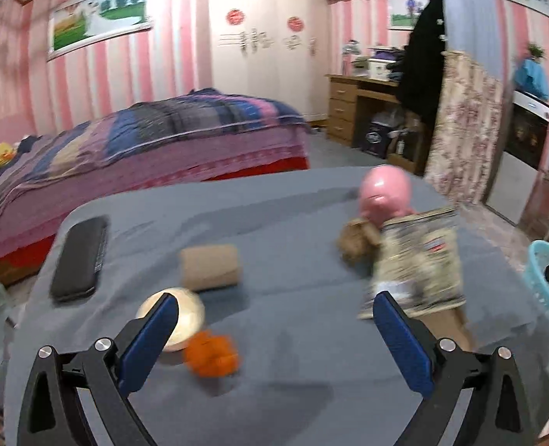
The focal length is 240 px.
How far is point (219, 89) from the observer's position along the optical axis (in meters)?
2.15

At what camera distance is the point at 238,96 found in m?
1.39

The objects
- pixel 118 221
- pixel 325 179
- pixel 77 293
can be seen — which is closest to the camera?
pixel 77 293

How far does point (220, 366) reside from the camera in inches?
5.79

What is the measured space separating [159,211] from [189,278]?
0.587ft

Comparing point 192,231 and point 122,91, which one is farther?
point 122,91

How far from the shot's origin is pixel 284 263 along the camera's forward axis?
26.3 centimetres

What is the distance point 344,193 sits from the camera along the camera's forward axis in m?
0.37

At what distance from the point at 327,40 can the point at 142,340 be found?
343.8 centimetres

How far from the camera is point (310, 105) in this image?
2784 mm

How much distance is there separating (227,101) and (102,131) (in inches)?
28.83

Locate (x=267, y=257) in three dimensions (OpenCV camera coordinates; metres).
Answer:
(-0.008, 0.039, 0.270)

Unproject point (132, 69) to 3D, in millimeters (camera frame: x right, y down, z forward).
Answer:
(-1632, -1784, 1959)

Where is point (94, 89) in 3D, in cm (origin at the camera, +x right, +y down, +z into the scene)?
(-205.4, -153.7, 182.0)

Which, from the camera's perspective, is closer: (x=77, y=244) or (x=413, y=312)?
(x=413, y=312)

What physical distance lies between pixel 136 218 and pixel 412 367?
0.37 meters

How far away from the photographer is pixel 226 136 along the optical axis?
1047mm

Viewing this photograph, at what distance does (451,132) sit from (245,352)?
3.956ft

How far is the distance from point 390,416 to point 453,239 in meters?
0.17

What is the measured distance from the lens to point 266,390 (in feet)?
0.49

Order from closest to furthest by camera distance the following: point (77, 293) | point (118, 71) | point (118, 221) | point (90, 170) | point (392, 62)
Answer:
1. point (77, 293)
2. point (118, 221)
3. point (90, 170)
4. point (392, 62)
5. point (118, 71)

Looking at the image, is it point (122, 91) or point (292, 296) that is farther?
point (122, 91)

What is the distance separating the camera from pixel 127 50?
180.0cm
